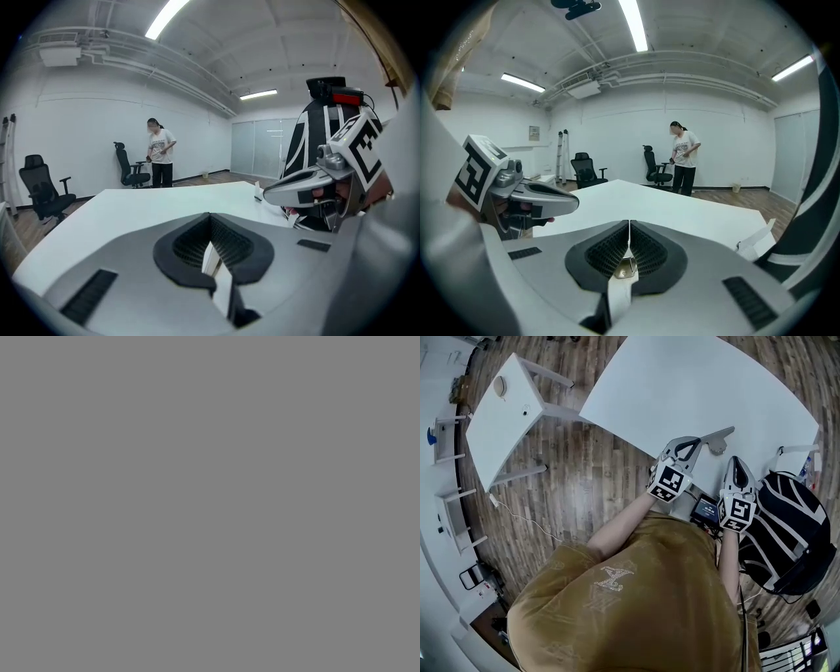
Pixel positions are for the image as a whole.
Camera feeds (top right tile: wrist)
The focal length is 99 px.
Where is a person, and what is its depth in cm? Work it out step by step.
Pixel: (684, 157)
Endpoints: (670, 158), (696, 158)
Size in the image = 696 - 670 = 26 px
Physical size ≈ 49.5 cm
Depth = focal length · physical size / size in the image = 99 · 49.5 / 26 = 188.5 cm
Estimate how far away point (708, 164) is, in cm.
223.6
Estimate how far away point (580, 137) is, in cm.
285.2
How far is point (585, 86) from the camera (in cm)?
195.5
